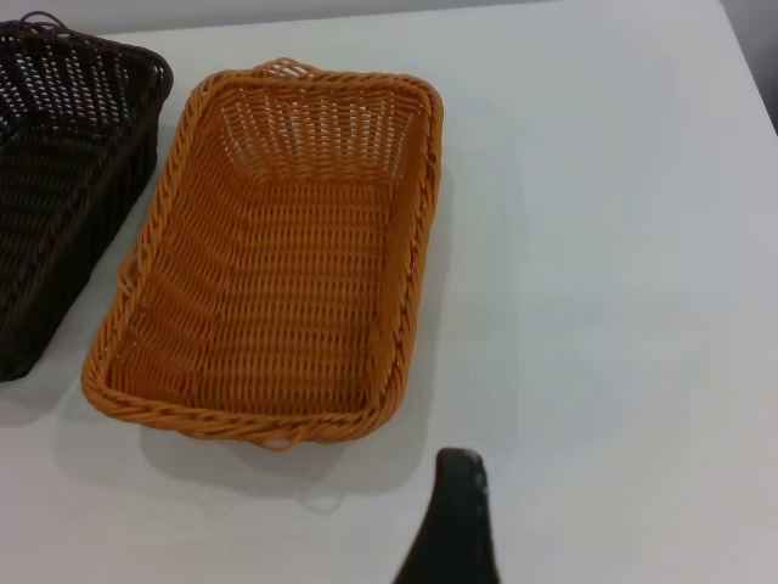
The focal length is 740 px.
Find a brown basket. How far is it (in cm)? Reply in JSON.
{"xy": [260, 323], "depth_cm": 54.5}
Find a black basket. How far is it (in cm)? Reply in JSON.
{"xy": [82, 96], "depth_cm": 65.1}
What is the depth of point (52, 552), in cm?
47.4
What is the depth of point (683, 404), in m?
0.49
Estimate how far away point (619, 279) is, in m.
0.55
